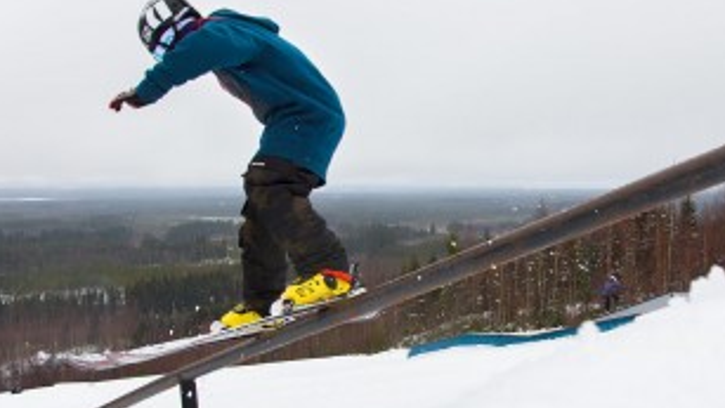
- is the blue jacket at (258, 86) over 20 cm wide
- Yes.
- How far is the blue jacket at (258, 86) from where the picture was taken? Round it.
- About 372 cm.
